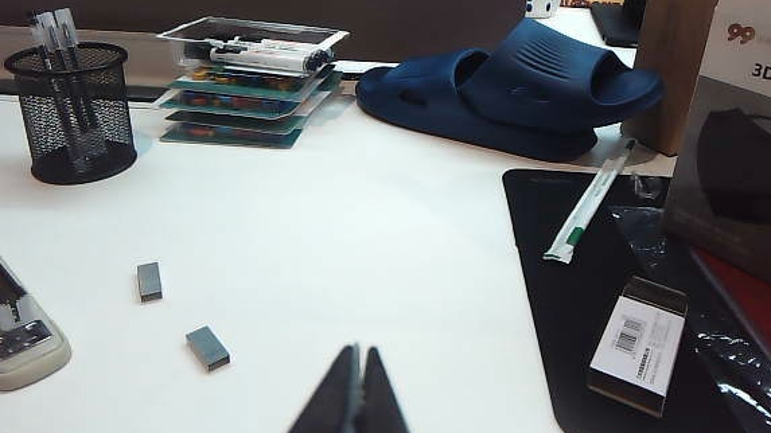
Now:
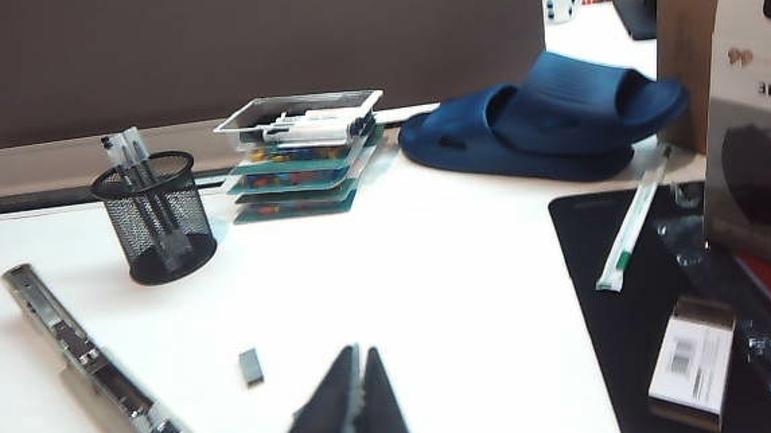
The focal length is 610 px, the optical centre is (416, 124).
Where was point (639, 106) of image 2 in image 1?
[614, 90]
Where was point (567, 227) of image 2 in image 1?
[519, 198]
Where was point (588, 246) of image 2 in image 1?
[539, 218]
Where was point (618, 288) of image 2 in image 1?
[567, 260]
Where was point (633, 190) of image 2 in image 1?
[591, 174]
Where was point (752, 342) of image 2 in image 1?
[702, 334]
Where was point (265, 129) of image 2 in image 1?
[214, 46]
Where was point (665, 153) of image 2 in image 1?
[628, 146]
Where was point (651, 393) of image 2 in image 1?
[594, 366]
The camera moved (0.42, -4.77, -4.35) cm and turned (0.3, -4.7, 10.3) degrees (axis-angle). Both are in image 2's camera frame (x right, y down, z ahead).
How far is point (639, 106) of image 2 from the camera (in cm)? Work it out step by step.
Match in image 1: (614, 90)
Lens distortion: small
With the camera's turn undone = (614, 90) rotated by (-0.3, 4.7, -10.3) degrees = (661, 52)
Parallax in y = 52 − 106 = -54 px
Pixels from centre = 52 − 124 = -72 px
Depth = (focal length × move down − pixels from centre × move ahead) ÷ parallax = (610 × (-4.77) − (-72) × (-4.35)) ÷ (-54) = (-2909.7 − 313.2) ÷ (-54) = -3222.9 ÷ (-54) = 59.7 cm
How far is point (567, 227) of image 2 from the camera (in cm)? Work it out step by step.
Match in image 1: (519, 198)
Lens distortion: small
With the camera's turn undone = (519, 198) rotated by (-0.3, 4.7, -10.3) degrees = (583, 178)
Parallax in y = 178 − 227 = -49 px
Pixels from centre = 178 − 124 = 54 px
Depth = (focal length × move down − pixels from centre × move ahead) ÷ parallax = (610 × (-4.77) − 54 × (-4.35)) ÷ (-49) = (-2909.7 − (-234.9)) ÷ (-49) = -2674.8 ÷ (-49) = 54.6 cm
